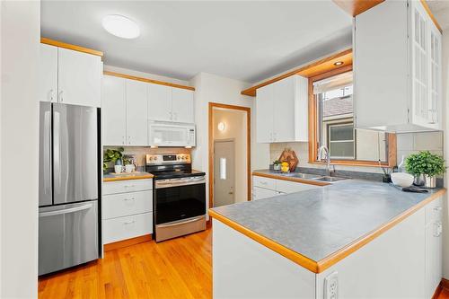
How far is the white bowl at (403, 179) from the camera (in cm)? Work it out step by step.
Endpoints: (391, 179), (414, 179)
Physical size: about 20.0 cm
Apparent size = 414 - 391 = 23 px
Focal length: about 210 px
Distance from the camera = focal length * physical size / apparent size = 210 * 20.0 / 23 = 182.6 cm
